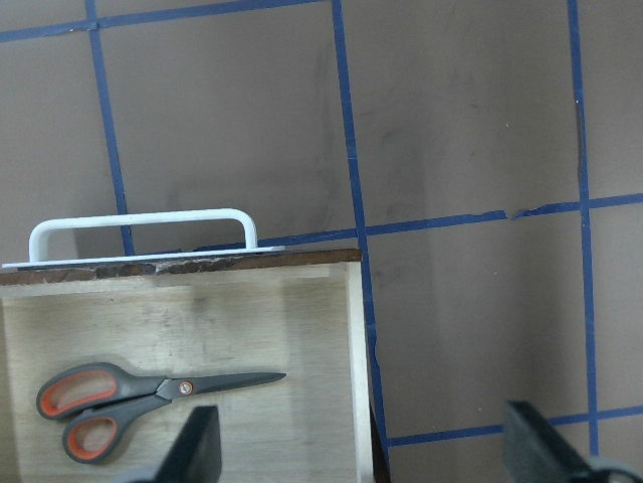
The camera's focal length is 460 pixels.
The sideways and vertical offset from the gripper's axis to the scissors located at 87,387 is 20.4 centimetres to the left and 8.0 centimetres down.
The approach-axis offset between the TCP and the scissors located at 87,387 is 21.1 centimetres.
